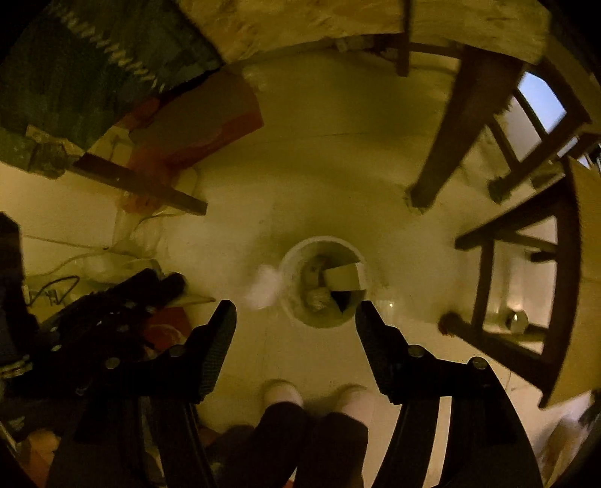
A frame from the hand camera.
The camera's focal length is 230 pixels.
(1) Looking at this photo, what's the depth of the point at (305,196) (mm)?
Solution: approx. 619 mm
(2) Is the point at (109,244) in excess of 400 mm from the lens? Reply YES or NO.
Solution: YES
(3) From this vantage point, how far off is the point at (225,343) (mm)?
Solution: approx. 101 mm
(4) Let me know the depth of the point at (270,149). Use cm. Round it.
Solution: approx. 67 cm
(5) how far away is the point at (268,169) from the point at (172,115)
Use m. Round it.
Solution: approx. 0.34 m
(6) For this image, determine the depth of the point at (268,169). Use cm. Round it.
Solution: approx. 66 cm
